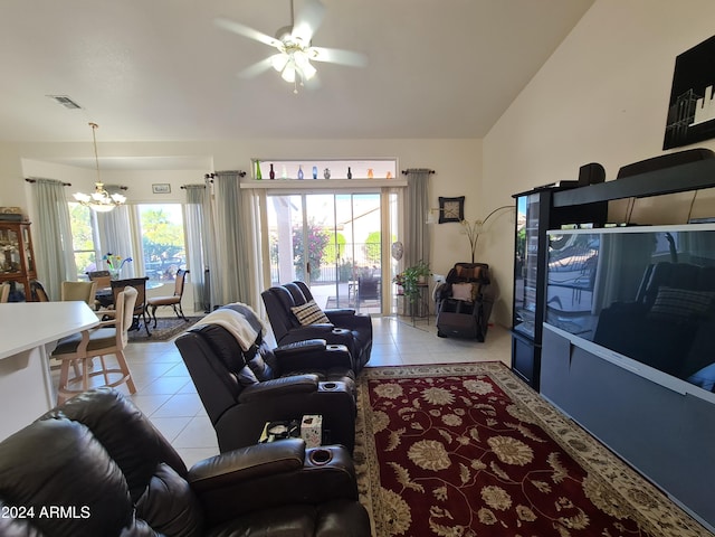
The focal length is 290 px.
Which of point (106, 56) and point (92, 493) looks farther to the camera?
point (106, 56)

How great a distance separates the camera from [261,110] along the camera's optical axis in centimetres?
408

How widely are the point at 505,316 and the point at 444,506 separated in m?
3.42

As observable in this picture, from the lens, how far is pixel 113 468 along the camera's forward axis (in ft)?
2.63

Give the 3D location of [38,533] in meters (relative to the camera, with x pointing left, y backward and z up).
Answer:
(0.66, -0.60, -0.55)

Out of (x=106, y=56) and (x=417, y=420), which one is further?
(x=106, y=56)

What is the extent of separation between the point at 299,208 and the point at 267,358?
325 centimetres

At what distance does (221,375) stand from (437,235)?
166 inches

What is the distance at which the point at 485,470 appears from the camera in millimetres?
1804

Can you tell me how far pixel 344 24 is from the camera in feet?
9.53

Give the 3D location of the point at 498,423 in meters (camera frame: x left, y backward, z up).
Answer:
(-1.09, -2.24, -1.19)

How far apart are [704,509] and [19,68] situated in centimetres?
668

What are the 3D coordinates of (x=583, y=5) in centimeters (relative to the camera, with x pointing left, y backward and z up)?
(-218, -279, 253)

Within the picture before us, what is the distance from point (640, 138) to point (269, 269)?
192 inches

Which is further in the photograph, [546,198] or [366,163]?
[366,163]

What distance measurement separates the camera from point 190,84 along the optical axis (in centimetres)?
359

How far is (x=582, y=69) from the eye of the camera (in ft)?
9.65

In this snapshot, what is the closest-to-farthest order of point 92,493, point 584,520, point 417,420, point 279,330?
point 92,493, point 584,520, point 417,420, point 279,330

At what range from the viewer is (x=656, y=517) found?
4.87 ft

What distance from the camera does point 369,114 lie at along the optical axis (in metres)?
4.26

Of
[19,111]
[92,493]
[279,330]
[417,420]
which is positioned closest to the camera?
[92,493]

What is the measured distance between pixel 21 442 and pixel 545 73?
491 cm

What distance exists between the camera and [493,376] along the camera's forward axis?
115 inches
